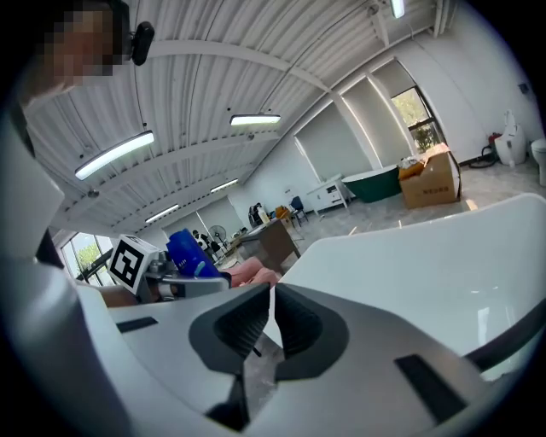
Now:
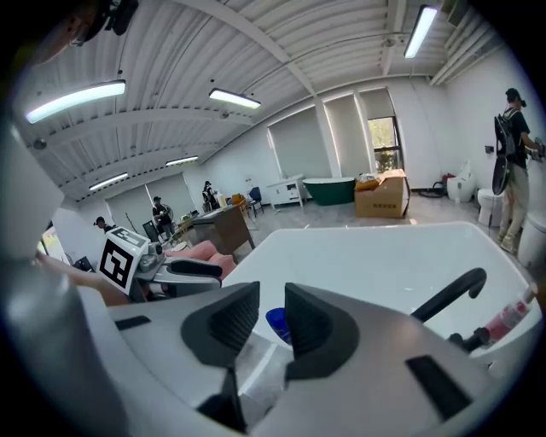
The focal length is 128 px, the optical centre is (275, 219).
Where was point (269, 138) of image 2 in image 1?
[298, 146]
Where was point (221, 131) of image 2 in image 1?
[252, 152]
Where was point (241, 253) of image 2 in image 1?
[287, 264]
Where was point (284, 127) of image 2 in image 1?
[310, 131]
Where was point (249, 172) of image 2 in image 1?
[287, 183]
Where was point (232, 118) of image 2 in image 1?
[258, 137]
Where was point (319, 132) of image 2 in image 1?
[346, 126]
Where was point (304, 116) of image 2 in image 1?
[326, 115]
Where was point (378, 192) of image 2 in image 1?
[425, 176]
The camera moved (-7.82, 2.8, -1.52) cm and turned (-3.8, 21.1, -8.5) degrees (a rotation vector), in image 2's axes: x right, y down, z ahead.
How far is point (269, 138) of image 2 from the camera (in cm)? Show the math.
In image 1: (298, 146)
Lens distortion: too large to triangulate
Depth ≈ 358.0 cm
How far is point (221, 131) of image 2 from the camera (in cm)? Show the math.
In image 1: (252, 152)
Lens distortion: too large to triangulate
Depth ≈ 349.5 cm
